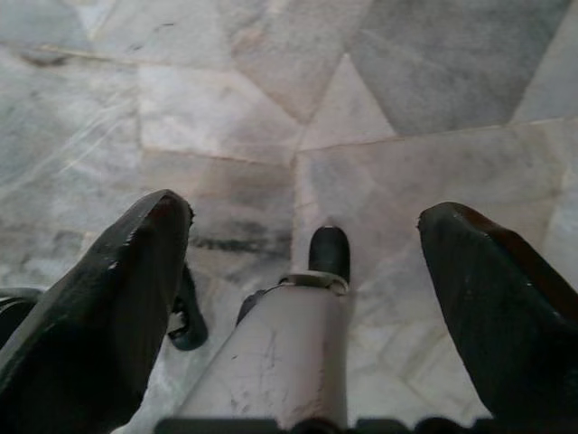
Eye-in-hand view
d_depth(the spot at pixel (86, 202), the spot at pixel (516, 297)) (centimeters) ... 59
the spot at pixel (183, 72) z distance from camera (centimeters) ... 65
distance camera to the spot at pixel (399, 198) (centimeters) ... 63
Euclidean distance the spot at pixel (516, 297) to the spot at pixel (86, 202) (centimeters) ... 72
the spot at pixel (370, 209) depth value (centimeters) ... 64
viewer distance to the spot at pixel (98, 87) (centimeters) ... 66
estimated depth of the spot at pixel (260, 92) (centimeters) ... 65
